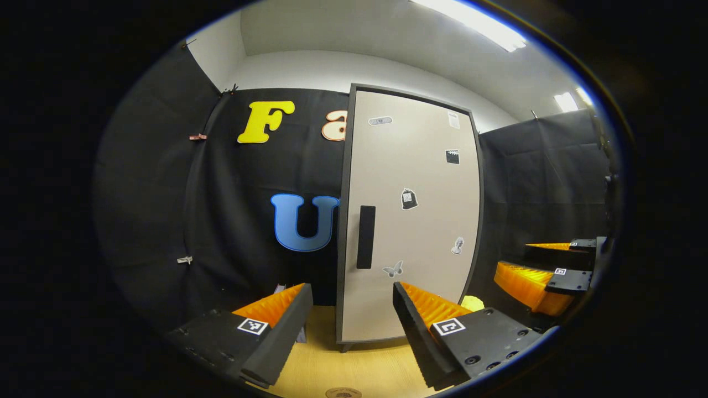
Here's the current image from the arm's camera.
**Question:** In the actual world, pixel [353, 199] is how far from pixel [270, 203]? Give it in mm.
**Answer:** From pixel [353, 199] to pixel [270, 203] it is 554 millimetres.

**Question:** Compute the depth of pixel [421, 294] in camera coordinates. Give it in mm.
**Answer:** From the viewpoint of this photo, pixel [421, 294] is 116 millimetres away.

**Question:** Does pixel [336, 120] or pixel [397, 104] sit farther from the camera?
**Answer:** Ranking pixel [336, 120] and pixel [397, 104] by depth, the farther comes out as pixel [336, 120].

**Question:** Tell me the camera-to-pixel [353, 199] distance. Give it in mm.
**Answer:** The depth of pixel [353, 199] is 371 millimetres.

